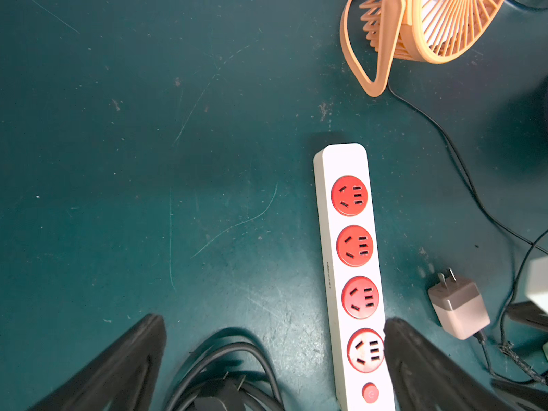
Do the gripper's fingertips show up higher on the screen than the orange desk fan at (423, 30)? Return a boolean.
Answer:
False.
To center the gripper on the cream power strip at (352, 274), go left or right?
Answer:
Right.
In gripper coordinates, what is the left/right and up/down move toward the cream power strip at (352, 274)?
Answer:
7.2 cm right, then 6.6 cm down.
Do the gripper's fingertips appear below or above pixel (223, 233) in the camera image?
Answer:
Below.
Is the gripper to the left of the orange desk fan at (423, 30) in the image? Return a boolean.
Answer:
True
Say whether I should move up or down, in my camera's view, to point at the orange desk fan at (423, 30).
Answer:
Up.
